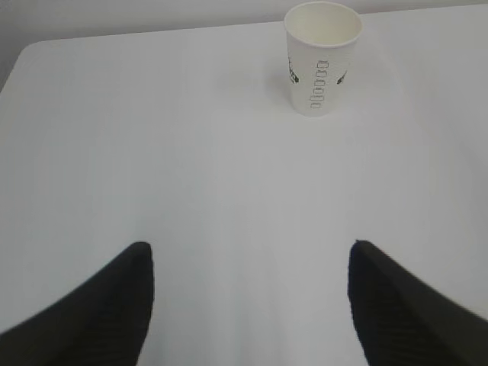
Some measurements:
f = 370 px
Straight-line distance, gripper fingertips to the paper cup? Answer in cm. No need to be exact.

about 41 cm

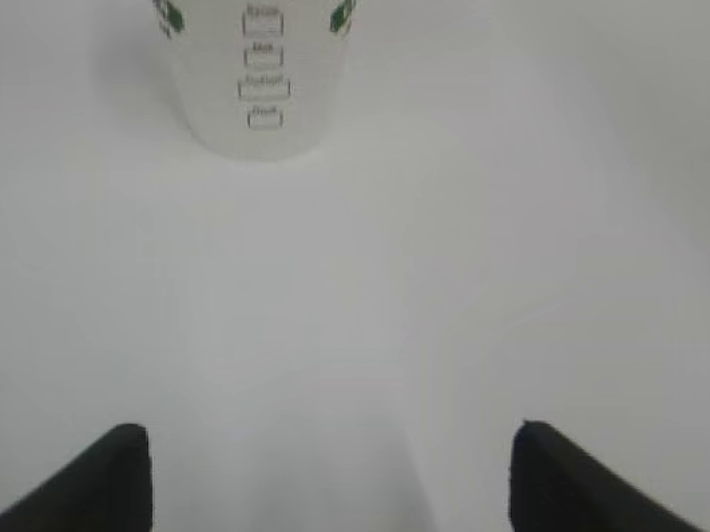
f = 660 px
Straight-line distance, gripper fingertips to the cup? Answer in cm. No need to be exact.

about 14 cm

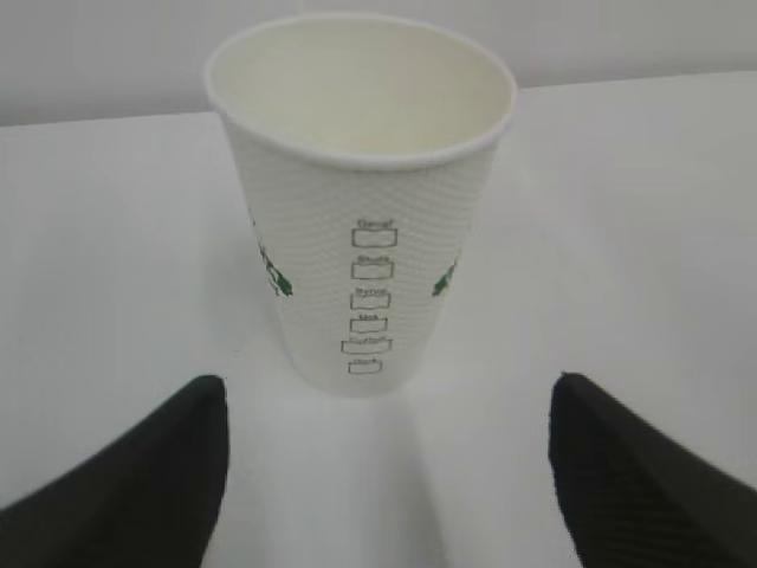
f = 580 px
Straight-line distance, gripper fingertips to the paper cup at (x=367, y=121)? Answer in cm. No need to be exact.

about 13 cm

